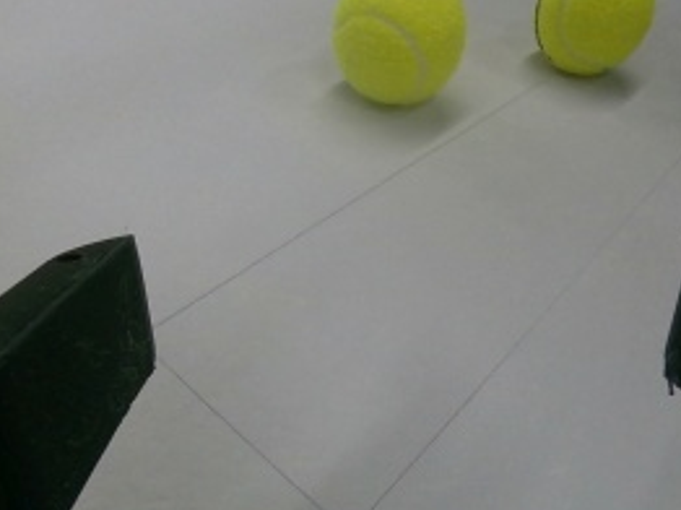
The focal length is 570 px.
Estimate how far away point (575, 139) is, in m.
0.30
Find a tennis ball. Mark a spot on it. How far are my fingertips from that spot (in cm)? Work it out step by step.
Where the fingertips would meet: at (398, 285), depth ≈ 10.8 cm
Tennis ball: at (398, 35), depth ≈ 25.3 cm
Ahead = object depth - fingertip depth = 25.3 - 10.8 = 14.5 cm
Right of the fingertips ≈ 0.7 cm
Down from the fingertips ≈ -11.9 cm
Straight-line distance = √(ahead² + right² + down²) = √(14.5² + 0.7² + (-11.9)²) = 18.8 cm
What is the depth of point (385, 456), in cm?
16.1
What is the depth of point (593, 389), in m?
0.19
